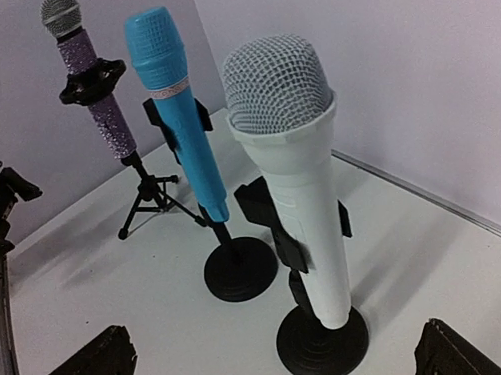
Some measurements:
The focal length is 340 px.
Question: To touch the white microphone at pixel (281, 103) and then the blue microphone at pixel (155, 43), should the gripper travel to the right or left?
Answer: left

Question: If this image were projected onto a thin screen and watched from behind the screen, would the blue microphone at pixel (155, 43) appear to the right or left of the white microphone at pixel (281, 103)?
Answer: right

Question: Suppose one were moved onto the camera's line of sight to the other, both keeping their distances. Which of the white microphone at pixel (281, 103) or the blue microphone at pixel (155, 43) would be blocked?
Answer: the blue microphone

